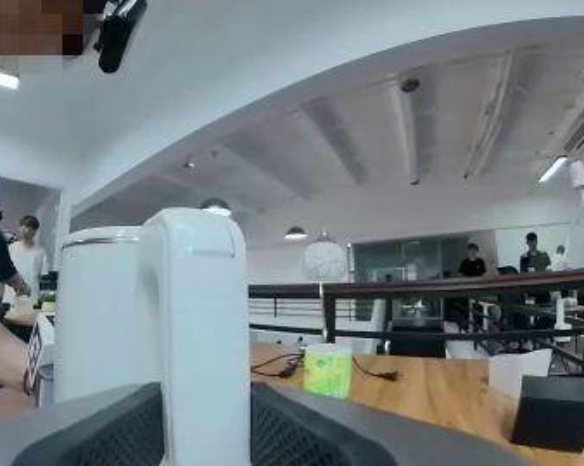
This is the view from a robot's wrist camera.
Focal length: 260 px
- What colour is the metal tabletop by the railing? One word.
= Wooden
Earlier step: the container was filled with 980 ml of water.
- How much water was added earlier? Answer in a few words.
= 980 ml of water
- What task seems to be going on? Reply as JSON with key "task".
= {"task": "gripping or moving a white container by its handle"}
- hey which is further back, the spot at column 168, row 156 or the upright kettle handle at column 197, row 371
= spot at column 168, row 156
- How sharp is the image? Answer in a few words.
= Somewhat soft and low-resolution
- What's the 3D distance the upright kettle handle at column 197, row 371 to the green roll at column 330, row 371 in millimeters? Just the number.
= 446
